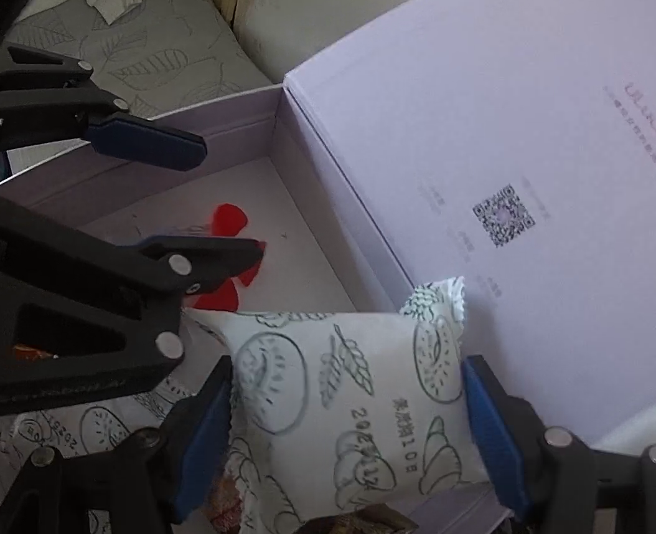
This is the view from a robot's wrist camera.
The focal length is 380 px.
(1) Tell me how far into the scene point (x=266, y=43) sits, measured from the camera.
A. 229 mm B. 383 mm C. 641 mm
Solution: C
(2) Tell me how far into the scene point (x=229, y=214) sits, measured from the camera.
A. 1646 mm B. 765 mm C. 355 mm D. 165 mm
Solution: D
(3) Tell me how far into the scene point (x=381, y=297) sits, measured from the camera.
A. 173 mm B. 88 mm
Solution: A
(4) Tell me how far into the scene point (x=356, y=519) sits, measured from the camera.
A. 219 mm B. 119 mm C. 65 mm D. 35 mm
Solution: B
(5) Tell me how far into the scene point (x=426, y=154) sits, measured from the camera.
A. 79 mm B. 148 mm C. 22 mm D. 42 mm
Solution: B
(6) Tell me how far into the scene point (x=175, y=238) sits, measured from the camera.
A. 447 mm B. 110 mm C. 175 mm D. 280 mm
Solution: B
